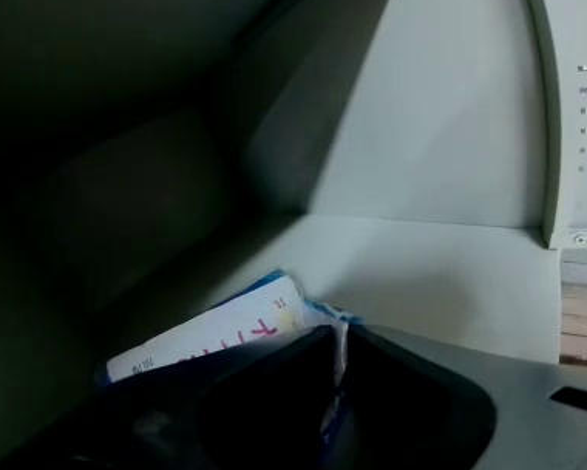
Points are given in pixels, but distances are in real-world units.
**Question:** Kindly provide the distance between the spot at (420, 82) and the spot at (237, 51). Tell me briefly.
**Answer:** 200 mm or so.

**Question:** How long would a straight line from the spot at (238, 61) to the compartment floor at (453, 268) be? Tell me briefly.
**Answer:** Estimated: 280 mm.

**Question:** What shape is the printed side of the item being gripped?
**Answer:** The part that can be seen looks roughly rectangular.

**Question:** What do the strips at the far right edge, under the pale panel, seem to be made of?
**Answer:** They seem to be made of wood, or something with a wood look.

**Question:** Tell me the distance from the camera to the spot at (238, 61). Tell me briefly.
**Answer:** Looks like 217 mm.

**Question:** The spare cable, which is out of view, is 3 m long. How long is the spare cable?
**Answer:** 3 m

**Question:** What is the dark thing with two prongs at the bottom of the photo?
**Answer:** The robot's gripper

